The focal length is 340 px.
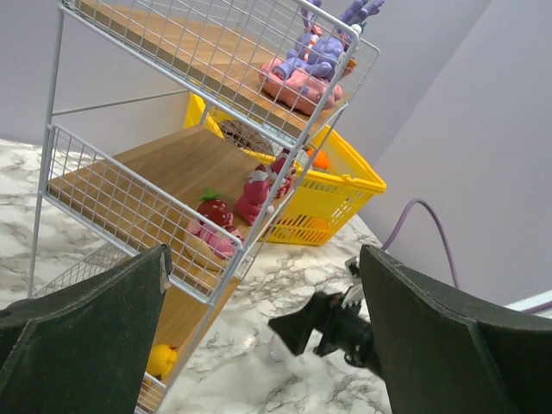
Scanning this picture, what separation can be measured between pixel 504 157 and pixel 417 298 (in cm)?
100.8

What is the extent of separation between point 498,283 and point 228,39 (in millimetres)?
895

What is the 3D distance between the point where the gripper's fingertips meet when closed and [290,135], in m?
0.104

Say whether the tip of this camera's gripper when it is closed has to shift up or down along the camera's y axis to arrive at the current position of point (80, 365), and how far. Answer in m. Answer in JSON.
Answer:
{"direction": "down", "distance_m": 0.020}

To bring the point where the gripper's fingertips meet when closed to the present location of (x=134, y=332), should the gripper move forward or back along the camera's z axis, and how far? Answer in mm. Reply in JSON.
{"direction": "back", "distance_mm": 36}

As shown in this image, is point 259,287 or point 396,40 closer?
point 259,287

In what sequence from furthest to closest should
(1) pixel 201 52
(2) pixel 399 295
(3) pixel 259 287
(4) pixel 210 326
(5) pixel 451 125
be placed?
(5) pixel 451 125 → (3) pixel 259 287 → (4) pixel 210 326 → (1) pixel 201 52 → (2) pixel 399 295

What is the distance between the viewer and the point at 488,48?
3.163 ft

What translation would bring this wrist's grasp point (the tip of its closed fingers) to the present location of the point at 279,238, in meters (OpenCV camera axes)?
(0.008, 0.049, 0.686)

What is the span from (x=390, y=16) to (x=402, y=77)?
19.8 cm

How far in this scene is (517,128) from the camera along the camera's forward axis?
88.4 centimetres

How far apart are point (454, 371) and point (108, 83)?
0.805 m

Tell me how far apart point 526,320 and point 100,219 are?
1.078 feet

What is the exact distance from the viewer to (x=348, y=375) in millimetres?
629

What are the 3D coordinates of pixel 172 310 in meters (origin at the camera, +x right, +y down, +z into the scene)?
(-0.172, 0.161, 0.548)

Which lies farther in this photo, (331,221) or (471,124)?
(471,124)

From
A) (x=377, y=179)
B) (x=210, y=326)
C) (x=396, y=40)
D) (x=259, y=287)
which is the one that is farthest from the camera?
(x=396, y=40)

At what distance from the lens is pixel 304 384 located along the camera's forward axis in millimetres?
570

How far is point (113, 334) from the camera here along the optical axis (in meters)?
0.099

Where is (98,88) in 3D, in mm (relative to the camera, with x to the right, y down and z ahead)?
(-377, -258, 702)

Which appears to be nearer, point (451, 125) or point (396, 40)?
point (396, 40)

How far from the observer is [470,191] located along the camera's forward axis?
96.4cm

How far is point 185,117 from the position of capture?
31.85 inches

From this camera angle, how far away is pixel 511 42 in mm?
916

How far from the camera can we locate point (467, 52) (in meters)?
1.011

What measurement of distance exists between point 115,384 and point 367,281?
0.313 ft

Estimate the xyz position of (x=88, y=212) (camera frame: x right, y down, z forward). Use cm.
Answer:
(-17.9, 0.1, 31.6)
